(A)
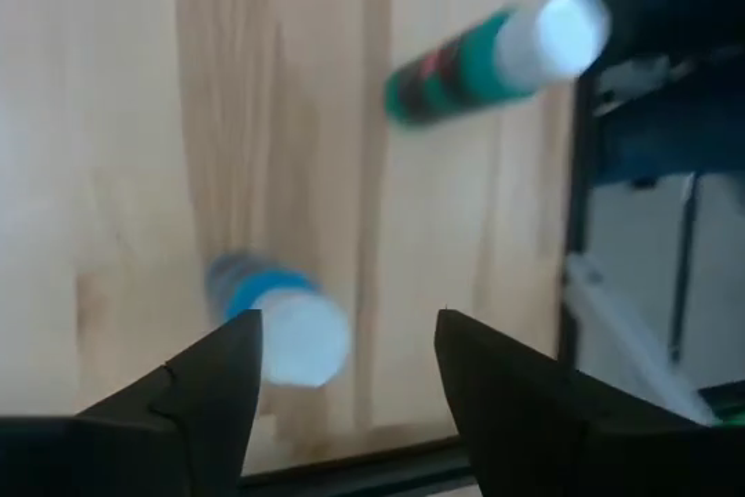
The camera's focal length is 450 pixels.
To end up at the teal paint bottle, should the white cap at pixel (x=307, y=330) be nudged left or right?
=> Right.
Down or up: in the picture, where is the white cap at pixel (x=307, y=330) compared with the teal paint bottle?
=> Down.
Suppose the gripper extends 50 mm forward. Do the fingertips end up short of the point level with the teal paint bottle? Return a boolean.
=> True
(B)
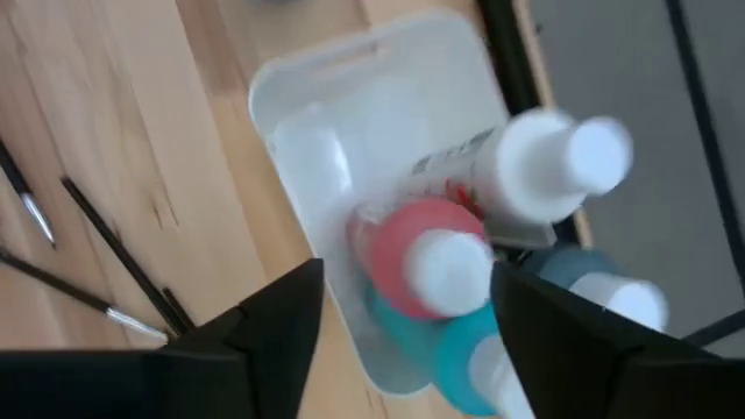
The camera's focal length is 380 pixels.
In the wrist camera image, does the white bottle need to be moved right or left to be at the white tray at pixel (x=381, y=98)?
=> Left.
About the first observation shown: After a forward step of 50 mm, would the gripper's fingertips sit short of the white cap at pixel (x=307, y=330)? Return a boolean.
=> False
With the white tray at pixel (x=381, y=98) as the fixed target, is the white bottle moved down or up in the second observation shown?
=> Up.
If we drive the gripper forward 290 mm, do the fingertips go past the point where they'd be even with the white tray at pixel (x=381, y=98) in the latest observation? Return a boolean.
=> True
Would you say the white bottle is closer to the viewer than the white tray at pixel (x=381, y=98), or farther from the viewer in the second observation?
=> Closer.
